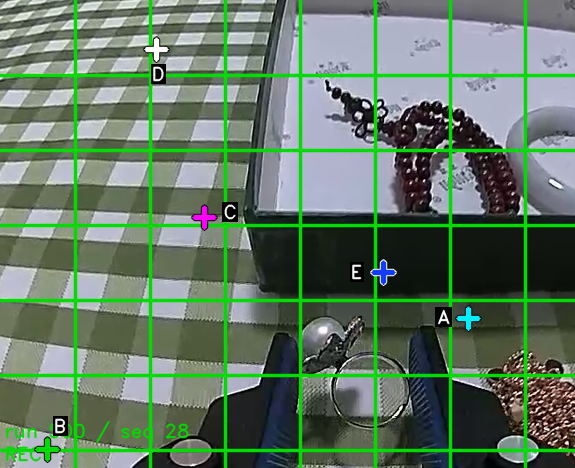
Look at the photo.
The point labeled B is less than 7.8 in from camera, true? yes
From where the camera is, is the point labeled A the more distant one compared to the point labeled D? no
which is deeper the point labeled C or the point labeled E the point labeled C
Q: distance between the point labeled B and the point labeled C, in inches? approximately 3.8 in
